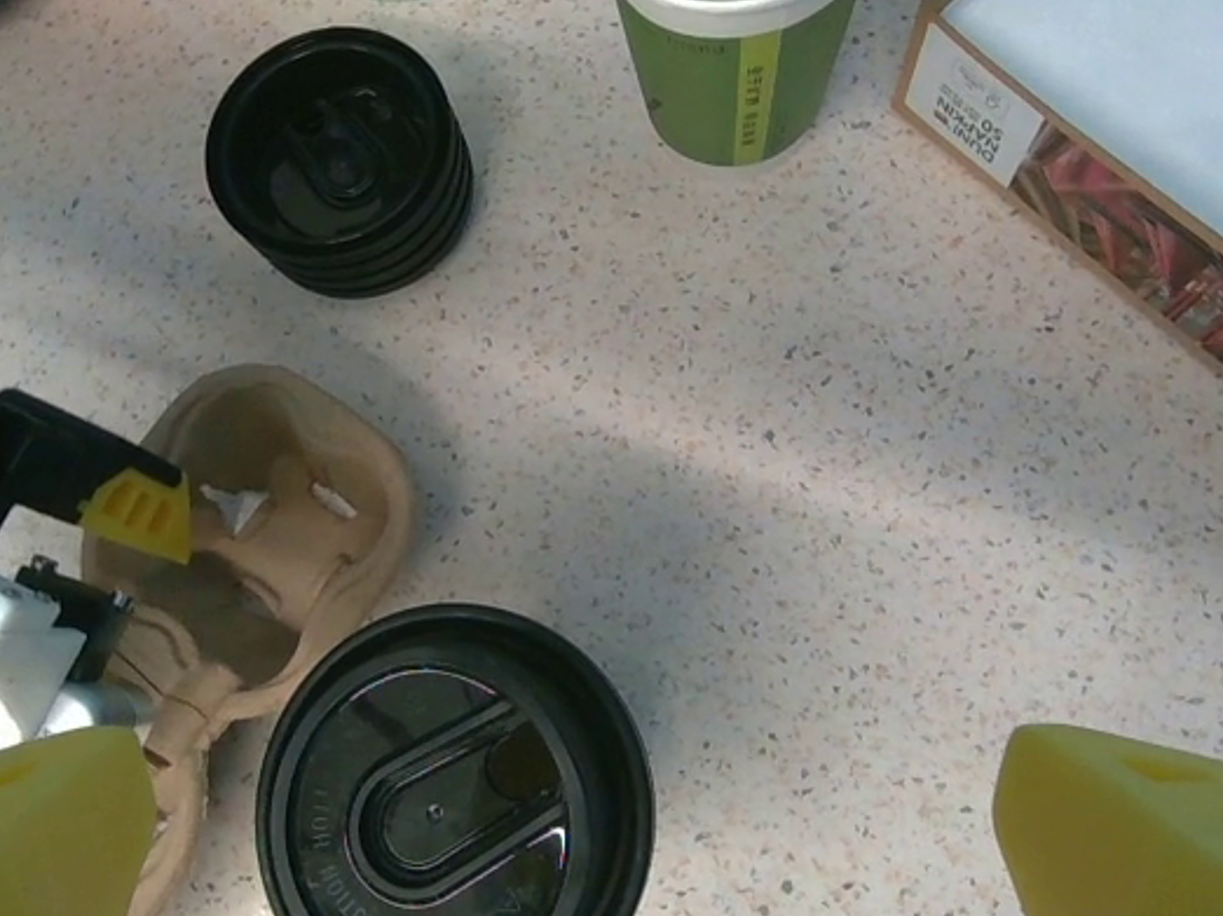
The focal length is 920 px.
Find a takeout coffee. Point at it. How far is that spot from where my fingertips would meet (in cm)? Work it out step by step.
Where the fingertips would meet: pixel (570, 771), depth ≈ 9.3 cm
Takeout coffee: pixel (455, 797), depth ≈ 19.0 cm
Ahead = object depth - fingertip depth = 19.0 - 9.3 = 9.7 cm
Right of the fingertips ≈ -2.2 cm
Down from the fingertips ≈ 4.2 cm
Straight-line distance = √(ahead² + right² + down²) = √(9.7² + (-2.2)² + 4.2²) = 10.8 cm
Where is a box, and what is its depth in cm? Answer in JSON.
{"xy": [1139, 71], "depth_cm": 31.0}
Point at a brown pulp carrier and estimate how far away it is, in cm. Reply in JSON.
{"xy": [284, 539], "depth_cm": 33.7}
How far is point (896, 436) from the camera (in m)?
0.31
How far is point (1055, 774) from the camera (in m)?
0.08
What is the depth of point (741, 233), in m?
0.34
